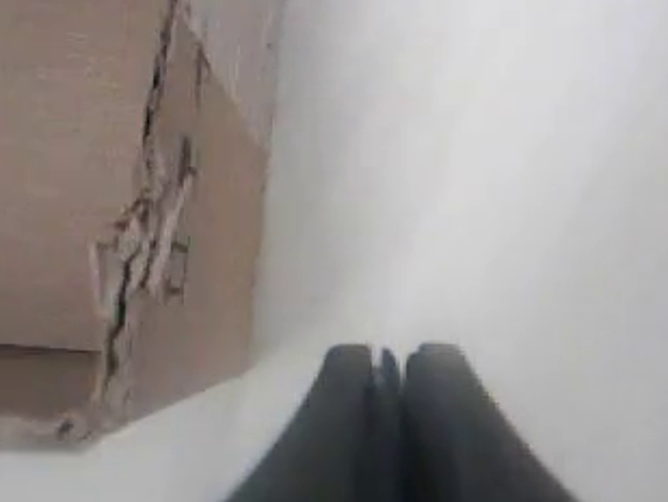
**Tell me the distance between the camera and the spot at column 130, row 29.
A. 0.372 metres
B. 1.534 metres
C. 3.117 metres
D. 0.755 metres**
A. 0.372 metres

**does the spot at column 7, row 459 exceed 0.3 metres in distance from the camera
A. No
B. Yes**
B. Yes

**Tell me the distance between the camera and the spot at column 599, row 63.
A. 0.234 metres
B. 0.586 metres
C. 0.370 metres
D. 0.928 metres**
C. 0.370 metres

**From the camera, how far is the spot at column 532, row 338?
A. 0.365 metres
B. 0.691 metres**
A. 0.365 metres

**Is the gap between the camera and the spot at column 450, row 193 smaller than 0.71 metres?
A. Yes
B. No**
A. Yes

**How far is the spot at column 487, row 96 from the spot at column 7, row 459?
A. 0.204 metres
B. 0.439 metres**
A. 0.204 metres

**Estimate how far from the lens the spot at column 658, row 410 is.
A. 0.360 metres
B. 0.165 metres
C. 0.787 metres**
A. 0.360 metres

